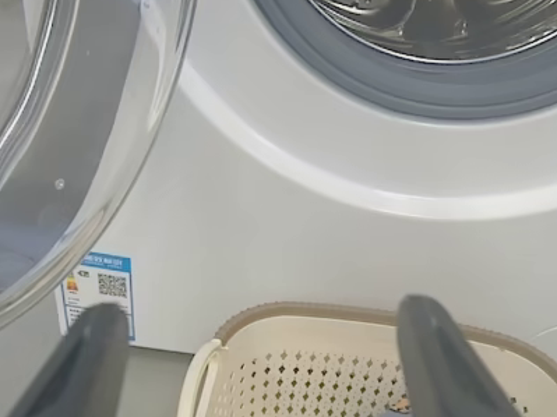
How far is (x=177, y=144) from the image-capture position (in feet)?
1.613

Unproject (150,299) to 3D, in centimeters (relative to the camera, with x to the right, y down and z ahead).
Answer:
(-10.9, 7.8, 58.8)

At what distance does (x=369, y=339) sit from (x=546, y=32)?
0.869ft

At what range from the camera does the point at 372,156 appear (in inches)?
19.89

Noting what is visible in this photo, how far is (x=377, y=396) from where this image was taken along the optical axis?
573 mm

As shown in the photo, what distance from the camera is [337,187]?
512mm

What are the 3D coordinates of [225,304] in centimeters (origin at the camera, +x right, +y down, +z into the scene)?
(-4.5, 8.2, 58.5)

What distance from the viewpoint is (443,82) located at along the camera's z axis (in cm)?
47.2

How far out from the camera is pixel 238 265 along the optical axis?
55.8 cm

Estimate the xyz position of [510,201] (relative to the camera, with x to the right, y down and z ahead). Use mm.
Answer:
(170, -5, 508)

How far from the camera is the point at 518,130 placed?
1.588 feet

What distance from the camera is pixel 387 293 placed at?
56.0 cm

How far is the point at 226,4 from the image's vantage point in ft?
1.460
